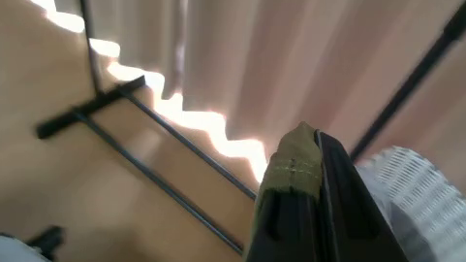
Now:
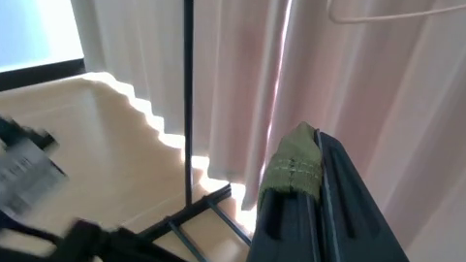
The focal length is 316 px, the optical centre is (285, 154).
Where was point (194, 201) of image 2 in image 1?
[103, 88]
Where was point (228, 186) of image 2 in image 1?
[143, 76]
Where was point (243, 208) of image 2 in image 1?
[163, 97]
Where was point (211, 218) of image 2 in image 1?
[127, 108]
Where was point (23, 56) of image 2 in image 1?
out of view
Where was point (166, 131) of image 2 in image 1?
[58, 9]
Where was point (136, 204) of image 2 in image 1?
[29, 93]
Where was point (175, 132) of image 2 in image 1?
[70, 11]
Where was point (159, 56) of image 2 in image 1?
out of view
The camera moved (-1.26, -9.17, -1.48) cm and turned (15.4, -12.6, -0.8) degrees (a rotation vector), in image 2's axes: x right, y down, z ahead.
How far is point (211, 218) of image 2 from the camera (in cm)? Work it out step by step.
In image 1: (127, 108)
Lens distortion: small
Corrected for the turn = (127, 108) rotated by (-15.4, 12.6, 0.8) degrees = (207, 192)
Shift in y = 192 − 218 = -26 px
Pixels from centre = 192 − 154 = 38 px
Depth = (focal length × move down − pixels from centre × move ahead) / shift = (316 × (-9.17) − 38 × (-1.48)) / (-26) = (-2897.72 − (-56.24)) / (-26) = -2841.48 / (-26) = 109.3 cm
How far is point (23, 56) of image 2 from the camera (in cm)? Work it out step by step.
In image 1: out of view, so can't triangulate
Estimated depth ≈ 152.2 cm
